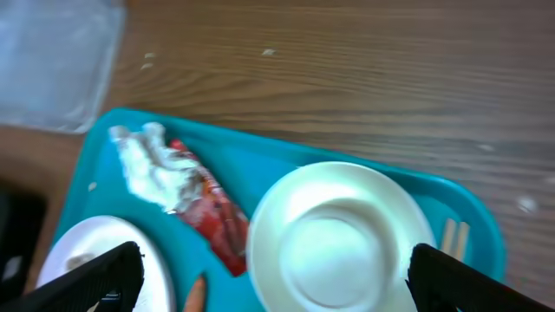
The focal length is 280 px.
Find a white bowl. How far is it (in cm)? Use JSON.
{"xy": [381, 216], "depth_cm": 17.6}
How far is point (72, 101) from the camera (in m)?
0.377
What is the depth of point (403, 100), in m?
0.231
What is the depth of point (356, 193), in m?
0.185
